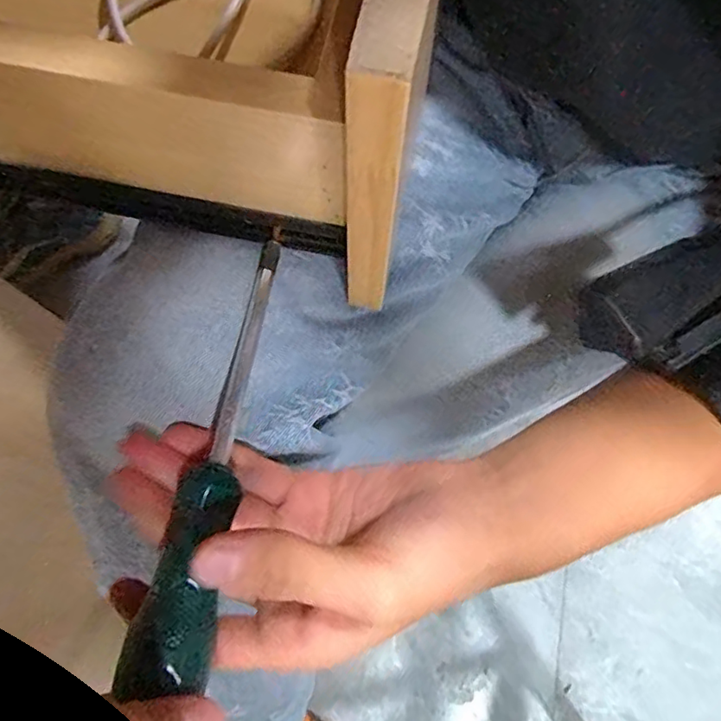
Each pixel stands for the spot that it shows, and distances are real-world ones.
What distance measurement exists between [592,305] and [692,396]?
6.0cm

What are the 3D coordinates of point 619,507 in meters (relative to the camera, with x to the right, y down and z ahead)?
(0.100, 0.057, 0.221)

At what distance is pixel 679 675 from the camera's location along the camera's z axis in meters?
0.756

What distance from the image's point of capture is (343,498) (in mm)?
242

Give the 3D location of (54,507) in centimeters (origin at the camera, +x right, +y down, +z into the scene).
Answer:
(-25.1, 12.1, 47.0)

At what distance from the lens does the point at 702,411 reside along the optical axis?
22.3cm

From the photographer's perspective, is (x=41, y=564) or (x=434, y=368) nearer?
(x=434, y=368)

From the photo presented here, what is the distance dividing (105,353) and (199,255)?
0.058 m

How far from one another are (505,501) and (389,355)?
112 millimetres

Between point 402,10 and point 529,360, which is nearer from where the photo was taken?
point 402,10

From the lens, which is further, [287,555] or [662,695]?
[662,695]

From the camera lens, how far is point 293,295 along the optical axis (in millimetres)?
256

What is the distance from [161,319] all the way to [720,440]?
0.226 m

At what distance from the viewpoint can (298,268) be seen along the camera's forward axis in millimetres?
258

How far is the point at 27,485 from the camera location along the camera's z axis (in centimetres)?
43.5

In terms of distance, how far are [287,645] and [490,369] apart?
0.612 ft

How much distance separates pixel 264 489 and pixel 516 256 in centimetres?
20.6

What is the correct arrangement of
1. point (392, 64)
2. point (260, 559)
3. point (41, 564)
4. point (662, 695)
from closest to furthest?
point (392, 64)
point (260, 559)
point (41, 564)
point (662, 695)

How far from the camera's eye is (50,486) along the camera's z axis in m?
0.459

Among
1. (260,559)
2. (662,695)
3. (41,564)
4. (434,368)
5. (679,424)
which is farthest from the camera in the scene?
(662,695)

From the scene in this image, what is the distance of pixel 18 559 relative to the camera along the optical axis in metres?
0.448

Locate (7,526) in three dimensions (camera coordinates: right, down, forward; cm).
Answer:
(-26.4, 12.4, 42.6)

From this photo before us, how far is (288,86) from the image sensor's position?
0.189 m
